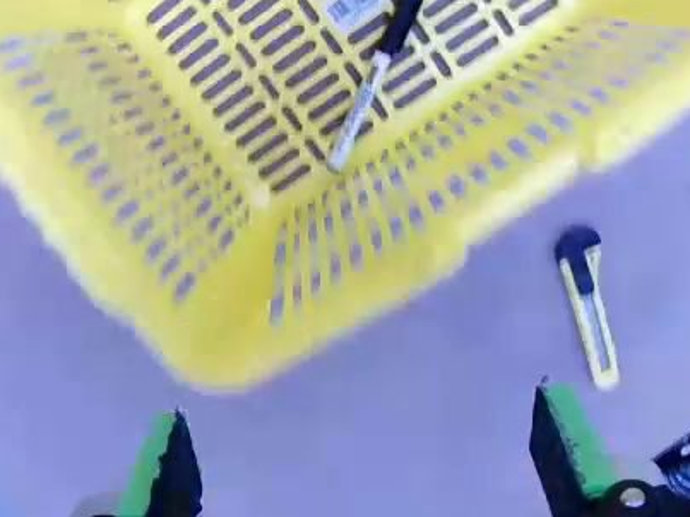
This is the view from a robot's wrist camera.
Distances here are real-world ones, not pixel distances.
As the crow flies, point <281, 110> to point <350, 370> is 21.0cm.
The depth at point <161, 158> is 35.2cm.
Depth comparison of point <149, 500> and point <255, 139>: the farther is point <255, 139>.
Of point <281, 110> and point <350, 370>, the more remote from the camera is point <350, 370>.
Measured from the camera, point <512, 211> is 25.9cm away.
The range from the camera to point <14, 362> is 49.3cm.
